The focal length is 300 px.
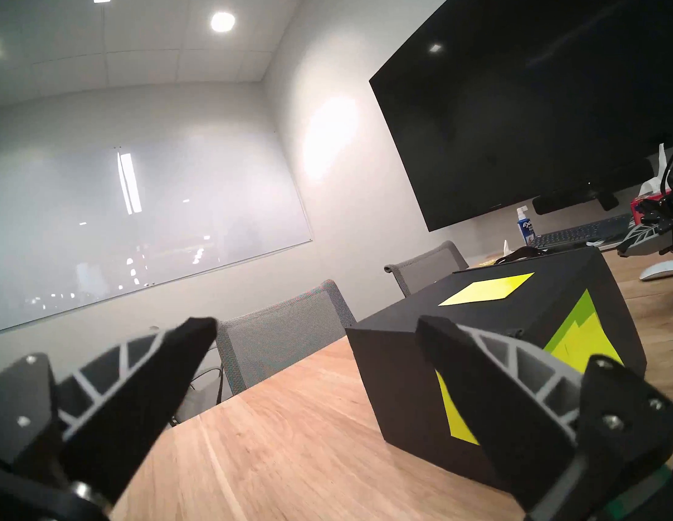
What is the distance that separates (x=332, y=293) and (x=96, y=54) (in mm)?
2549

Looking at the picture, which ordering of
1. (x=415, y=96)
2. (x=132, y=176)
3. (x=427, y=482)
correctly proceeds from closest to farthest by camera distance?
(x=427, y=482) < (x=415, y=96) < (x=132, y=176)

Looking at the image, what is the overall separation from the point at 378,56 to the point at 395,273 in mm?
1356

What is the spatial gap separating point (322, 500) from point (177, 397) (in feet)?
0.990

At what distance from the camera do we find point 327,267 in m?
2.855

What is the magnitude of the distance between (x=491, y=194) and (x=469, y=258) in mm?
426

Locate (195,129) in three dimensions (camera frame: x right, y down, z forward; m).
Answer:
(-1.274, -1.185, 2.481)

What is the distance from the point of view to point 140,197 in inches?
85.10

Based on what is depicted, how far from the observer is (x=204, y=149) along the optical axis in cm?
249.6

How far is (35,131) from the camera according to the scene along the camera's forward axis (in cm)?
176.8

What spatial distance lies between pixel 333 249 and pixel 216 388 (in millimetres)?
1507

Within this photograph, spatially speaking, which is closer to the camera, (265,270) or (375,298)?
(375,298)

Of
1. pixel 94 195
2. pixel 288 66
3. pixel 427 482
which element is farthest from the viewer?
pixel 288 66

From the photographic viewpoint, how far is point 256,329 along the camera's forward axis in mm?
891

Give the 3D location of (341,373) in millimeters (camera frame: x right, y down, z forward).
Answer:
(14, 243, 634)

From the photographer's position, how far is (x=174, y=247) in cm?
223.9

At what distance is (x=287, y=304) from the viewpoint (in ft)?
3.167

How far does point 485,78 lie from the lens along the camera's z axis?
1131 millimetres

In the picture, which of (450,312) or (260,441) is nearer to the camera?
(450,312)

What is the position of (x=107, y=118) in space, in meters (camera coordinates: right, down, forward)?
(-1.926, -1.189, 2.091)

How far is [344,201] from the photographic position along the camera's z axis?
233.7 centimetres

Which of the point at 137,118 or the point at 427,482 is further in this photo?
the point at 137,118

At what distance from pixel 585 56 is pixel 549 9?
22.3 centimetres
